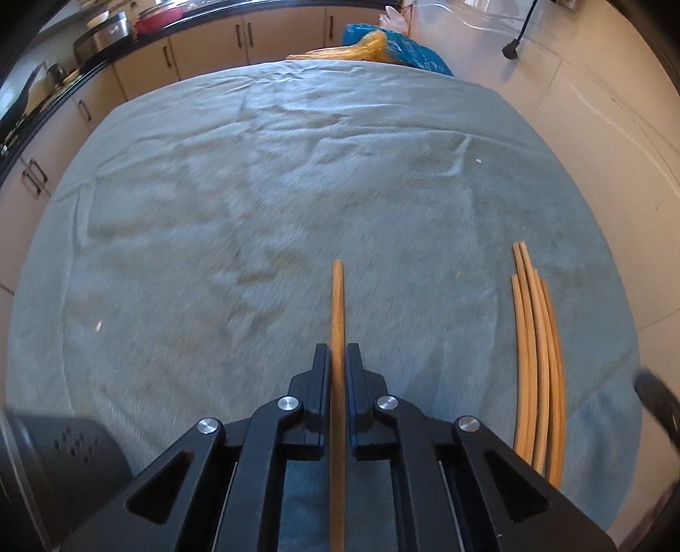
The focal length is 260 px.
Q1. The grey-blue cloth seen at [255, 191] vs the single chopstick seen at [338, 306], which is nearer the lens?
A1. The single chopstick sits closer.

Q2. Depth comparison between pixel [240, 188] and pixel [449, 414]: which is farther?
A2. The farther one is pixel [240, 188].

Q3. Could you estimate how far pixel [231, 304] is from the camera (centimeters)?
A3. Somewhere near 13.5cm.

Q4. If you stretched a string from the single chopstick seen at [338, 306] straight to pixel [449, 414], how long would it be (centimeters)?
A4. I'd say 8.6cm.

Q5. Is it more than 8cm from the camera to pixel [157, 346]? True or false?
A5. True

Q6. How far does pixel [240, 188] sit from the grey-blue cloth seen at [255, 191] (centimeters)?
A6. Roughly 1.3cm.

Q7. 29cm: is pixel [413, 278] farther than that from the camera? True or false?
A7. False

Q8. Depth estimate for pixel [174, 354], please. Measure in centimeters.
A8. Its depth is about 12.1cm.

